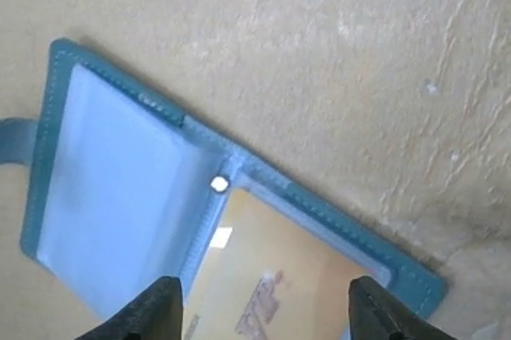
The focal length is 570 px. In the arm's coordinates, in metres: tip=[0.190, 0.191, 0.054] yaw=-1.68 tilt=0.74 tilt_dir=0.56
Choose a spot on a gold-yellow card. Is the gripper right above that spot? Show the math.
Gold-yellow card: pixel (275, 310)
Spot straight below the gripper: (326, 242)
Gap right in the image ≈ -0.020 m
Gap up in the image ≈ -0.030 m
Image right, in the arm's axes = (cos(yaw), sin(yaw)) = (cos(-1.68), sin(-1.68)) = (-0.109, -0.994)
Image up, in the arm's axes = (-sin(yaw), cos(yaw)) = (0.994, -0.109)
Move = gap right × image right + gap up × image up = -0.020 × (-0.109, -0.994) + (-0.030) × (0.994, -0.109) = (-0.028, 0.023) m
Target = tip + move = (0.190, 0.191) + (-0.028, 0.023) = (0.162, 0.214) m
Distance to move = √((-0.028)² + 0.023²) = 0.036 m
Lined up (within 0.02 m)? 0.036 ≥ 0.02, so no
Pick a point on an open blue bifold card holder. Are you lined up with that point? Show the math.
Open blue bifold card holder: pixel (108, 199)
Spot straight below the gripper: (326, 242)
Gap right in the image ≈ -0.085 m
Gap up in the image ≈ 0.005 m
Image right, in the arm's axes = (cos(yaw), sin(yaw)) = (cos(-1.68), sin(-1.68)) = (-0.109, -0.994)
Image up, in the arm's axes = (-sin(yaw), cos(yaw)) = (0.994, -0.109)
Move = gap right × image right + gap up × image up = -0.085 × (-0.109, -0.994) + 0.005 × (0.994, -0.109) = (0.014, 0.084) m
Target = tip + move = (0.190, 0.191) + (0.014, 0.084) = (0.204, 0.275) m
Distance to move = √(0.014² + 0.084²) = 0.085 m
Lined up (within 0.02 m)? 0.085 ≥ 0.02, so no
